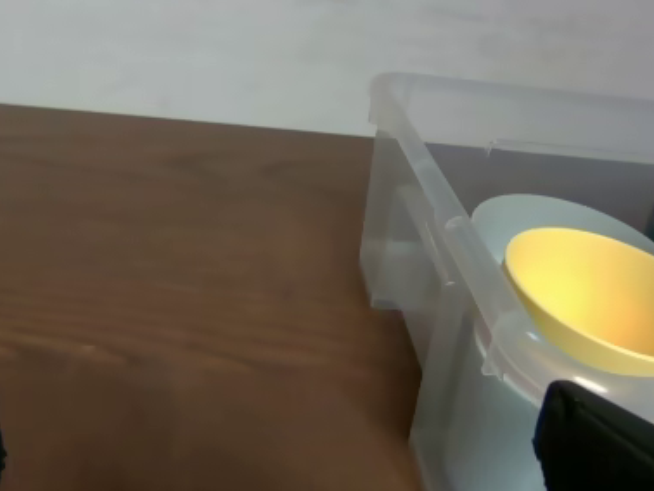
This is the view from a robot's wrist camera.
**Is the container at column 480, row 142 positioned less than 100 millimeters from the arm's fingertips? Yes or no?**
no

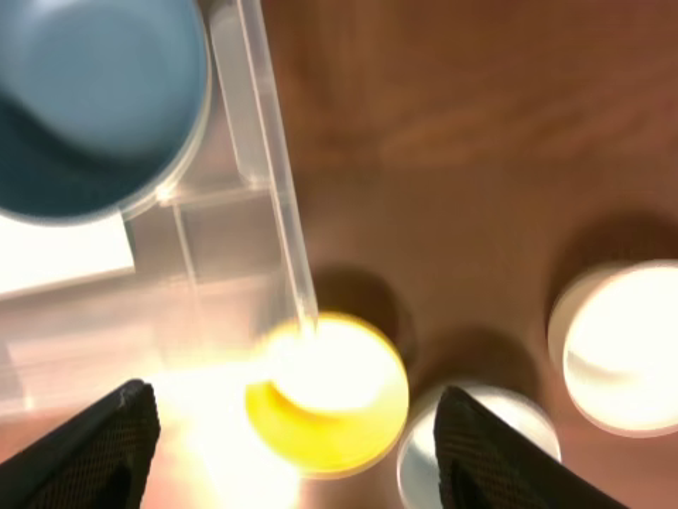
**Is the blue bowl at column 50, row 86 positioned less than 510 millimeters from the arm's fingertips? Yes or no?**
yes

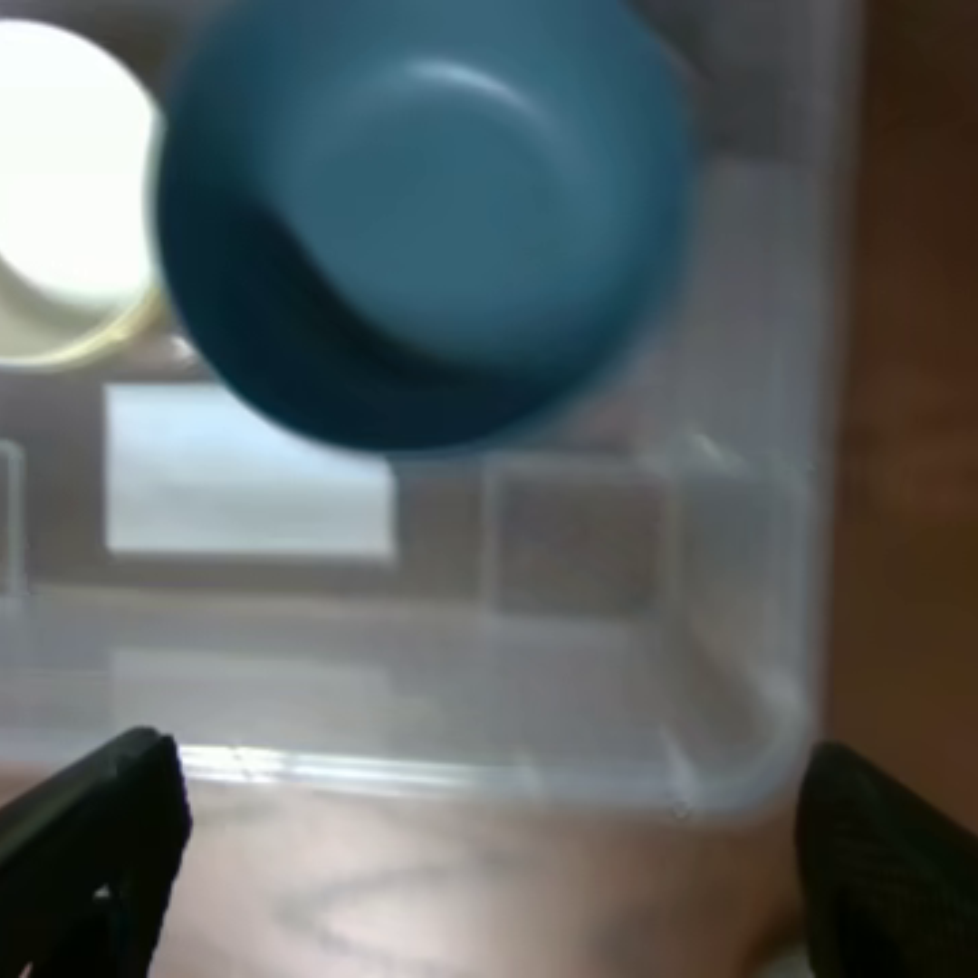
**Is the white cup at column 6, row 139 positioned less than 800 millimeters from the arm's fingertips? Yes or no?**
yes

